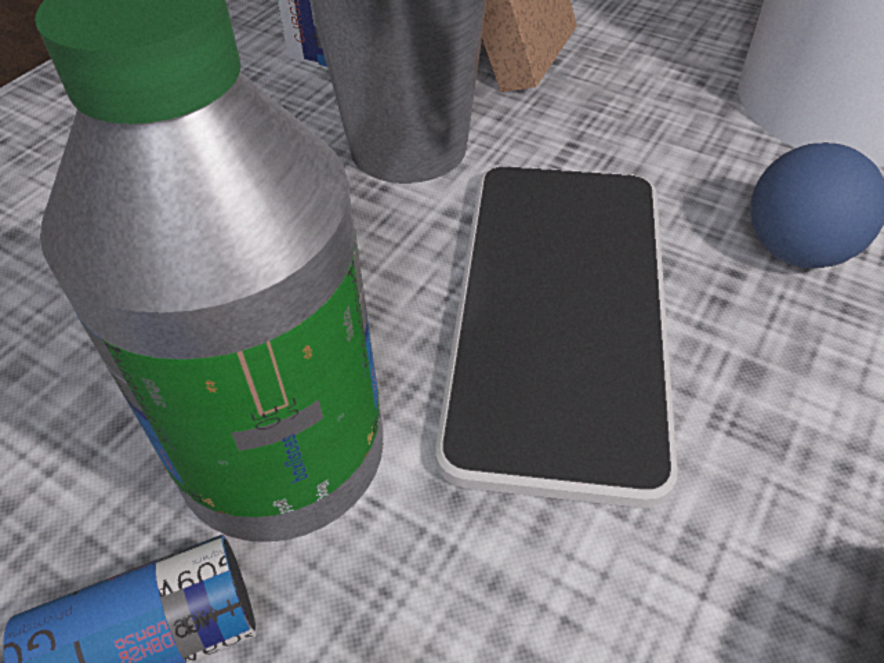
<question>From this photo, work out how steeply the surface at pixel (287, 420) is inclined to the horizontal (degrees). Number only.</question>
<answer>90</answer>
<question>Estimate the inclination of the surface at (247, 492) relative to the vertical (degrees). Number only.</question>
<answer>0</answer>
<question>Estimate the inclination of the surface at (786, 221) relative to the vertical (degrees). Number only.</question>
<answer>13</answer>
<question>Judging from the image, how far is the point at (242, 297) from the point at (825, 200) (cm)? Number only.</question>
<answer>19.3</answer>
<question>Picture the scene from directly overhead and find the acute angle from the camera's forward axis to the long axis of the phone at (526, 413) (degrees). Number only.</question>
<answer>9</answer>
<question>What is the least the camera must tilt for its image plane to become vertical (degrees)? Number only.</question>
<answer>50</answer>
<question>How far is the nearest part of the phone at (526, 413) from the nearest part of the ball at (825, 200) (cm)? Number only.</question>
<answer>3.1</answer>
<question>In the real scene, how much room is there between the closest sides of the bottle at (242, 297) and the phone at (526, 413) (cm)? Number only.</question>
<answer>1.6</answer>
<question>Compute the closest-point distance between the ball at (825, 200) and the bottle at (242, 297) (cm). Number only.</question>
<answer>14.4</answer>
